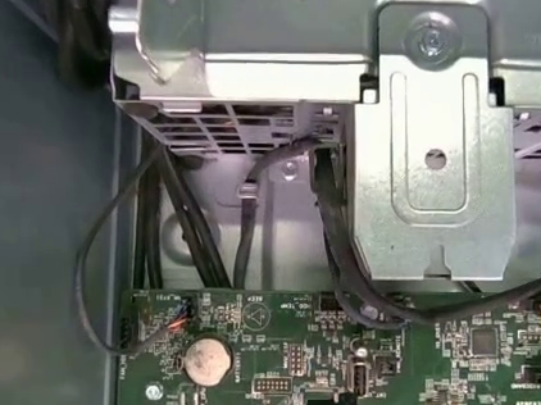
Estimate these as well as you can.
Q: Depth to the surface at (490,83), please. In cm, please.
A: 15.4 centimeters
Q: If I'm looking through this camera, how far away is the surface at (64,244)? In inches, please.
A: 7.2 inches
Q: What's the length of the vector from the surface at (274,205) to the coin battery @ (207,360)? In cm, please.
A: 7.7 centimeters
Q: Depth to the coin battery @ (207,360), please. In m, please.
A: 0.219 meters
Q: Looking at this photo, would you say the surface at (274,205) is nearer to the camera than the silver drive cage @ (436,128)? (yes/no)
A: No
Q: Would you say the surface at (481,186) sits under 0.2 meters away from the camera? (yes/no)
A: Yes
